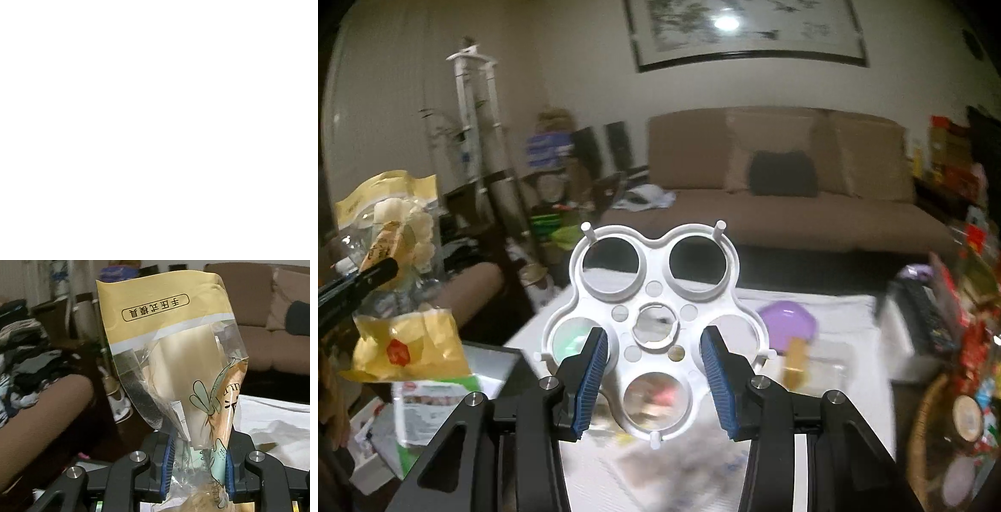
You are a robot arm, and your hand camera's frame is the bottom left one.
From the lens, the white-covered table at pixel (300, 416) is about 563 mm away.
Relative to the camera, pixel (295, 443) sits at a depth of 312 mm.
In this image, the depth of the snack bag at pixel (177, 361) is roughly 93 mm.
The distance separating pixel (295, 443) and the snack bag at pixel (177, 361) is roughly 347 mm.
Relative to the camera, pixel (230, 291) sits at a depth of 1504 mm.
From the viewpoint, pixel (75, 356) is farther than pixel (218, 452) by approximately 894 mm.
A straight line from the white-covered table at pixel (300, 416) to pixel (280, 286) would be 1168 mm long.
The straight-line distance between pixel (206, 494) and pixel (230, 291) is 1728 mm.
